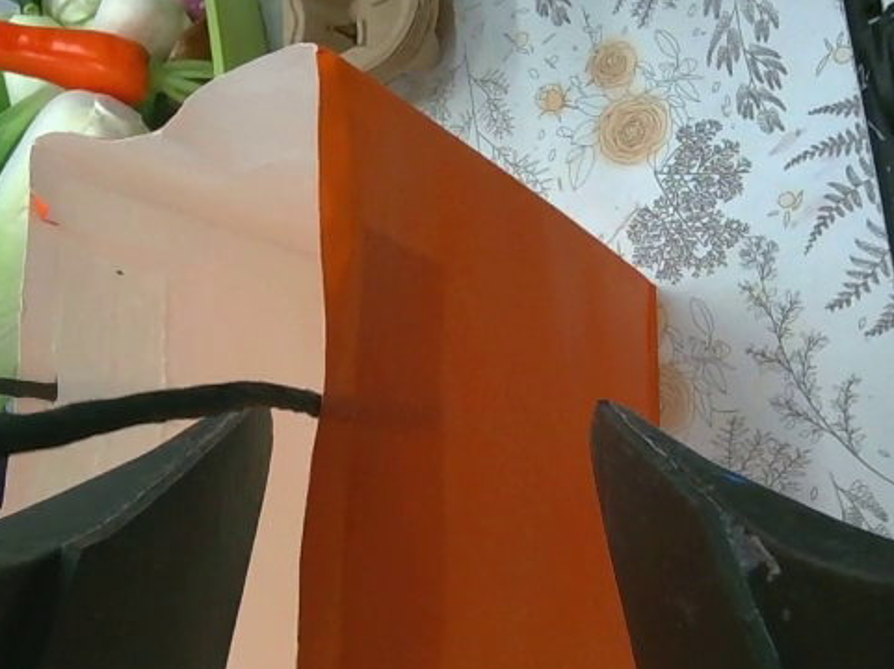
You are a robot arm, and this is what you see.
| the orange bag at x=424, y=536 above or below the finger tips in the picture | below |
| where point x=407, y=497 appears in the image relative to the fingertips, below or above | below |
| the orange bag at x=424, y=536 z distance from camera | 6.6 inches |
